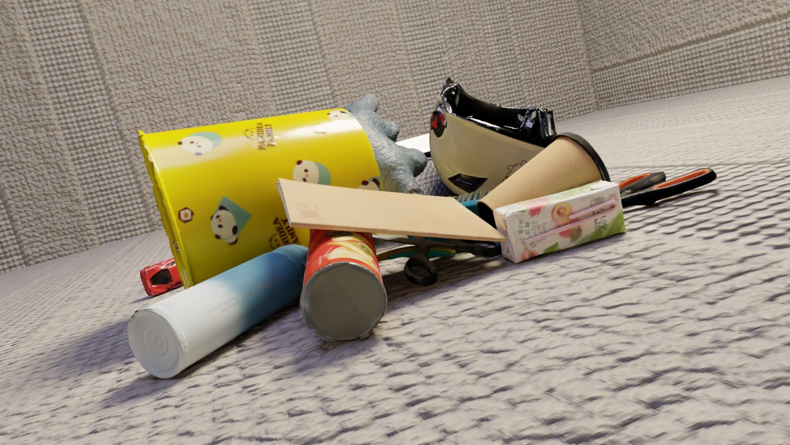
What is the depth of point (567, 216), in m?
0.548
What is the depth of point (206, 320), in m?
0.531
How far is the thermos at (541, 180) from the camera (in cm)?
63.0
